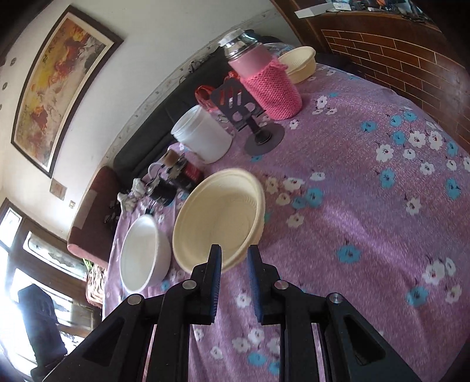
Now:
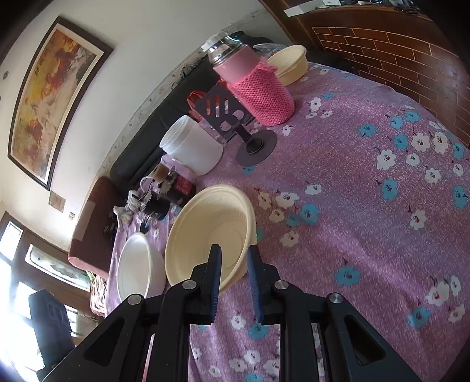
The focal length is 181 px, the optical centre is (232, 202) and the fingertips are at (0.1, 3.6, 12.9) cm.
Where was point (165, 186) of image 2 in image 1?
[174, 171]
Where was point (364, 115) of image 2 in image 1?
[367, 113]
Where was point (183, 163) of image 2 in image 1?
[192, 151]
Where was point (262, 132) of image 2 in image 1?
[270, 125]
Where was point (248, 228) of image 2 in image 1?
[258, 207]
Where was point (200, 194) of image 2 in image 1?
[210, 178]
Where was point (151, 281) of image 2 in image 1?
[156, 261]
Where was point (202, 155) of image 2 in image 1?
[212, 143]
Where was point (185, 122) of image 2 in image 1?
[198, 111]
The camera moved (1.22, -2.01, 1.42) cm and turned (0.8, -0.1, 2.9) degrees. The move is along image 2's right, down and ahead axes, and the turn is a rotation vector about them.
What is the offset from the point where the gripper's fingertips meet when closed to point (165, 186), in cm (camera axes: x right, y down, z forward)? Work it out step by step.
In image 1: (174, 171)
Lens distortion: small
With the camera's turn undone = (174, 171) rotated by (-0.8, 0.1, -2.9) degrees = (173, 177)
Parallax in y = 177 - 186 = -9 px, too small to triangulate
Depth ≈ 34.4 cm
Right of the camera ≈ -13.3 cm
Down from the camera ≈ -3.4 cm
From the fingertips = (right, down, depth) - fingertips = (-13.3, -3.4, 34.4) - (0.1, 3.6, 12.9) = (-13.4, -7.0, 21.5) cm
Would the fingertips close on that exact spot? no
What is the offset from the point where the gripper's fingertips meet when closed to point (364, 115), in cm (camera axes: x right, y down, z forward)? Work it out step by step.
In image 1: (367, 113)
Lens distortion: too large to triangulate
Depth ≈ 16.9 cm
Right of the camera ≈ 17.6 cm
Down from the camera ≈ -11.6 cm
From the fingertips = (right, down, depth) - fingertips = (17.6, -11.6, 16.9) - (0.1, 3.6, 12.9) = (17.5, -15.2, 4.0) cm
Would the fingertips close on that exact spot? no
